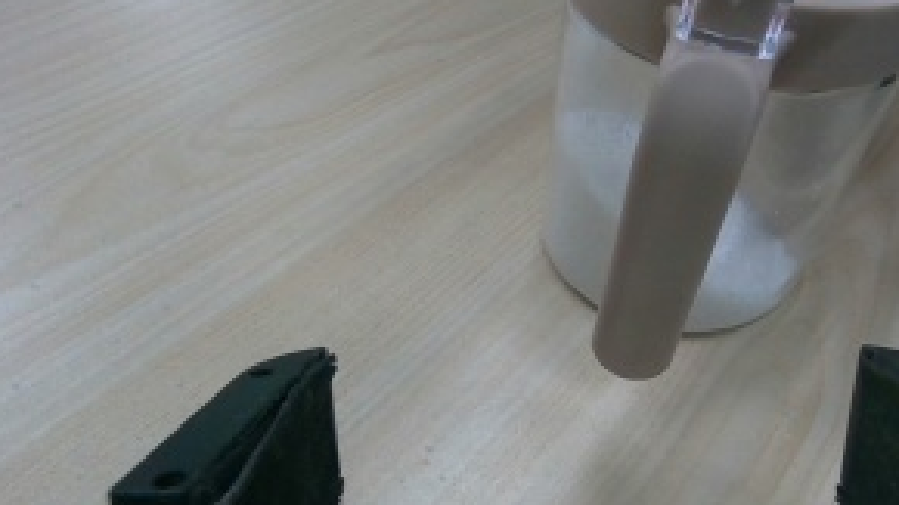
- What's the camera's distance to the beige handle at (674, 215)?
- The camera is 0.119 m from the beige handle at (674, 215).
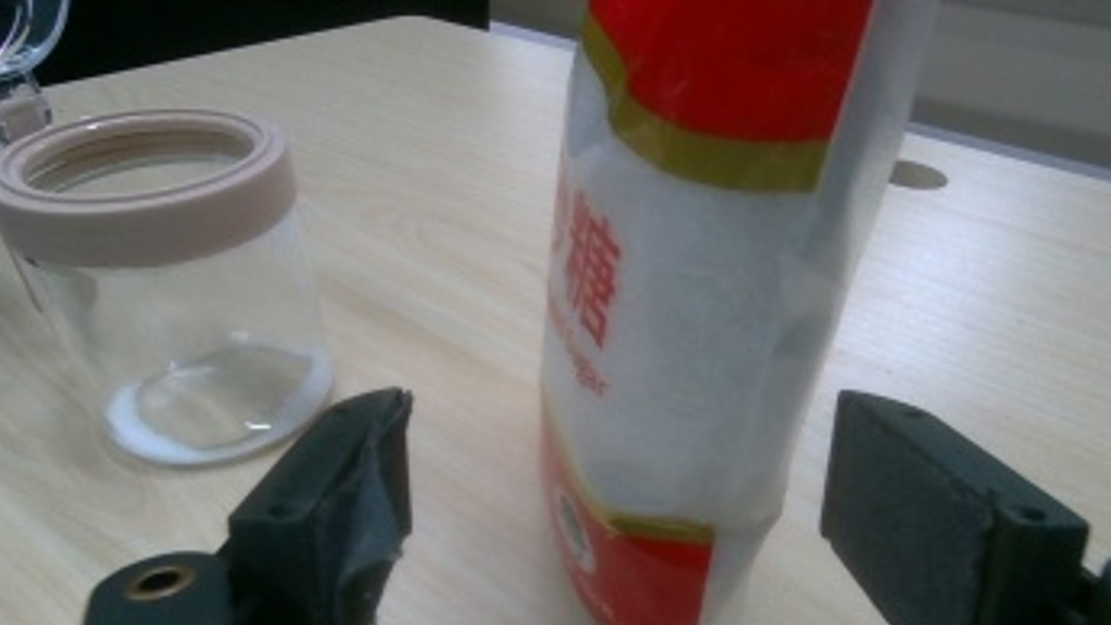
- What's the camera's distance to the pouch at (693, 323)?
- The camera is 0.113 m from the pouch at (693, 323).
